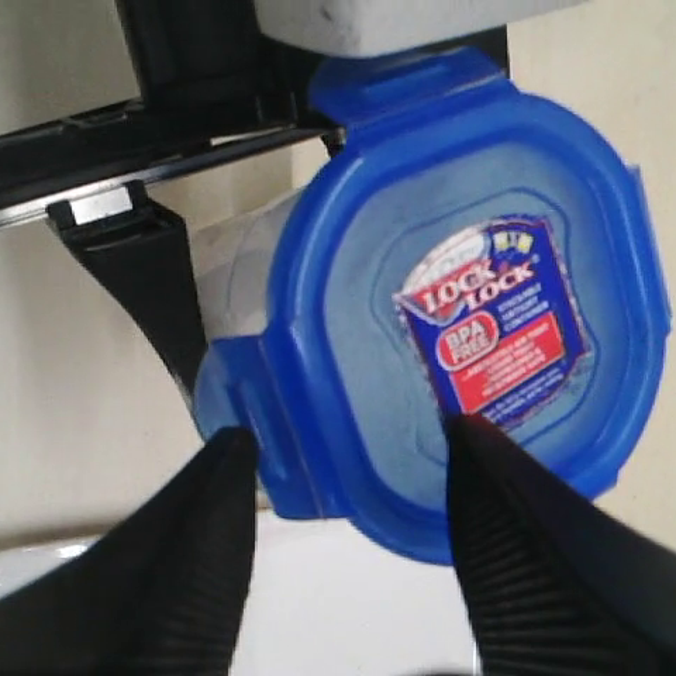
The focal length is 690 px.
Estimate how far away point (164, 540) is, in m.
0.078
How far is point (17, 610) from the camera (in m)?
0.062
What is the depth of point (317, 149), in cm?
30.3
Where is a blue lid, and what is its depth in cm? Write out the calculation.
Pixel: (466, 261)
Endpoints: (368, 534), (539, 99)
Apparent span = √((539 - 368)² + (534 - 99)²) = 467 px
True span ≈ 8.5 cm
Distance from the camera = focal length · true span / apparent span = 690 · 8.5 / 467 = 12.6 cm
